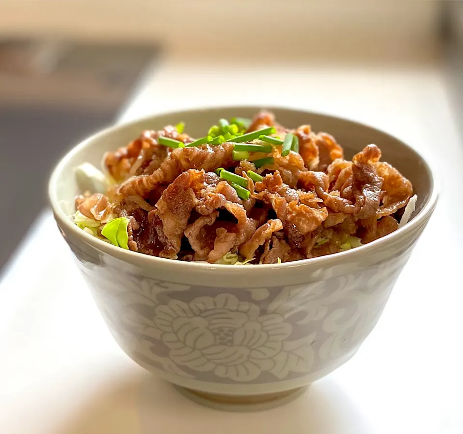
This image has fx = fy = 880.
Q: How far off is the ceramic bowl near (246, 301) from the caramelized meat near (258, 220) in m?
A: 0.046 meters
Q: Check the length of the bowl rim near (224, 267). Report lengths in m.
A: 0.146 meters
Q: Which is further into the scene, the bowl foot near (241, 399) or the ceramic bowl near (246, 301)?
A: the bowl foot
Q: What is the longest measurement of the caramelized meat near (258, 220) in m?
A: 0.139 meters
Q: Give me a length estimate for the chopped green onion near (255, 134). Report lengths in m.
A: 0.018 meters
